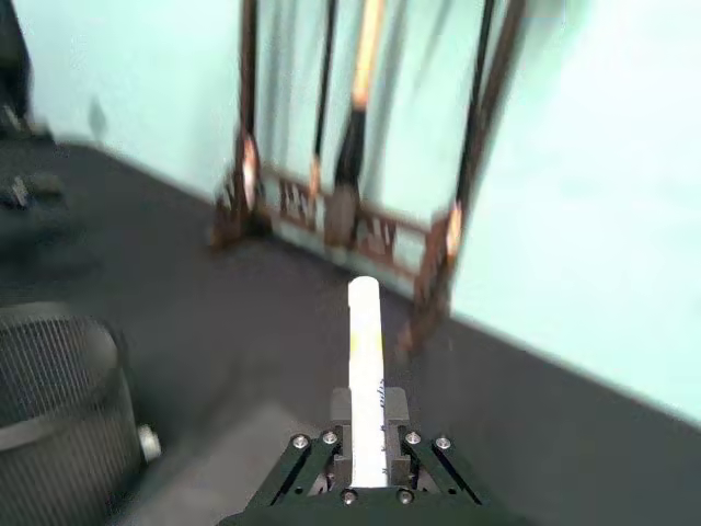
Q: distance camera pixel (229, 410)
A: Around 31.3 cm
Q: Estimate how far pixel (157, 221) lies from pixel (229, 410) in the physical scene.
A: Around 32.1 cm
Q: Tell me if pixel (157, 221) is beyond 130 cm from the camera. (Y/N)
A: N
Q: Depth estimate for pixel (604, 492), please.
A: Around 29.1 cm
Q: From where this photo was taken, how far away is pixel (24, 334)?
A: Around 23.8 cm
